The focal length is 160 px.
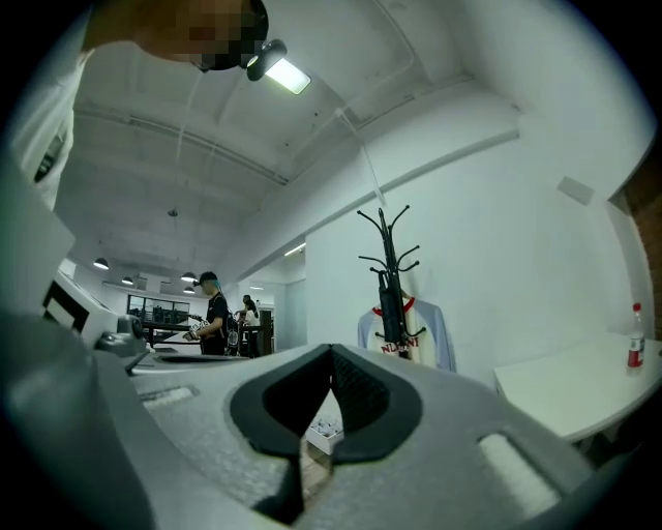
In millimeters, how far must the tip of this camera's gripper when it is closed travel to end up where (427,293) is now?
1056

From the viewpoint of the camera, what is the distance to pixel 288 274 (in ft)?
18.11

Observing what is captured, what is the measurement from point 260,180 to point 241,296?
3.62 metres

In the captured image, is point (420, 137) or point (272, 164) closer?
point (420, 137)

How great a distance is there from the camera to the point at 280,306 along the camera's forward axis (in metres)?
5.37

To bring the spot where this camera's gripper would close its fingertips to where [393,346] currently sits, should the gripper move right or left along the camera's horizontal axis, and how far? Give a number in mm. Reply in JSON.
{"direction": "right", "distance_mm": 325}

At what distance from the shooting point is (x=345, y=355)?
9.0 centimetres

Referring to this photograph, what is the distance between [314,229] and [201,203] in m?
3.63

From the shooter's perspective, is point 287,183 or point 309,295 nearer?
point 309,295

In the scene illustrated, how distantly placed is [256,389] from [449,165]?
1.56 m

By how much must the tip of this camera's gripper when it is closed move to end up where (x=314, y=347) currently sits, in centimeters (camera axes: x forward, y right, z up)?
(-0.6, -0.5, -0.5)

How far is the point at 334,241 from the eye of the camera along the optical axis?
5.424ft

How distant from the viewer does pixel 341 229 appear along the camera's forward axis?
161.7 centimetres

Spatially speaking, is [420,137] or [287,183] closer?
[420,137]

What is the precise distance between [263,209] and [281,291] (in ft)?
10.31

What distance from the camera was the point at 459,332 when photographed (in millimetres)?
739

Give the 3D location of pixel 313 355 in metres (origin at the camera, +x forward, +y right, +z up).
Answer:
(0.091, -0.011, -0.058)

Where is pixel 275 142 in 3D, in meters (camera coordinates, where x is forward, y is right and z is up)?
(2.047, -0.897, 1.948)

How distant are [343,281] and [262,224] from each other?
2644 mm

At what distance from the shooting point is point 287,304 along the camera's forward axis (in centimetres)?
544.7

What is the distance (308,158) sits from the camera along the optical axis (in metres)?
2.31

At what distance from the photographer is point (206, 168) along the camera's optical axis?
2.32 metres

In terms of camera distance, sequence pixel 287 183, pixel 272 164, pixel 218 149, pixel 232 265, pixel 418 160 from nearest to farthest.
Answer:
pixel 418 160, pixel 218 149, pixel 272 164, pixel 287 183, pixel 232 265

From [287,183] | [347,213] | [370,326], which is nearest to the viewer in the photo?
[370,326]

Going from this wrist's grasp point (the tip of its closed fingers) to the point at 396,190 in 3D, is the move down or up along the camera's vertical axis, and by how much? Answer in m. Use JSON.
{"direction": "up", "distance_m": 0.698}

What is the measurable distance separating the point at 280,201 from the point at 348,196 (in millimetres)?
1750

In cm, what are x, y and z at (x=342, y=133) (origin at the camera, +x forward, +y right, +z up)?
(186.6, 16.0, 189.6)
